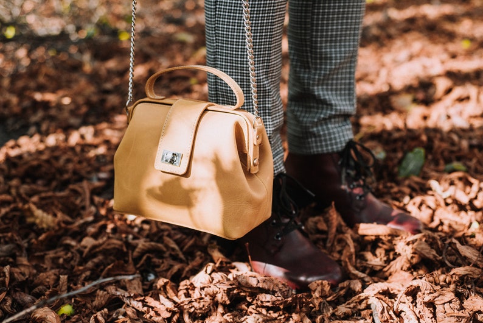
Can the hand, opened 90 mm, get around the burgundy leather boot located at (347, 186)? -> no
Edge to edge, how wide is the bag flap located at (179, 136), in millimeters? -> 50 mm
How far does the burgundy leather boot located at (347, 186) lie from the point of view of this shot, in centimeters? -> 124.3 cm
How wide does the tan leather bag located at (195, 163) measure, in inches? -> 9.6 in
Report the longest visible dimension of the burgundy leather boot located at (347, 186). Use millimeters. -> 288 mm
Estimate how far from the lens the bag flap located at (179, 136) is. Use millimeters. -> 1003 mm
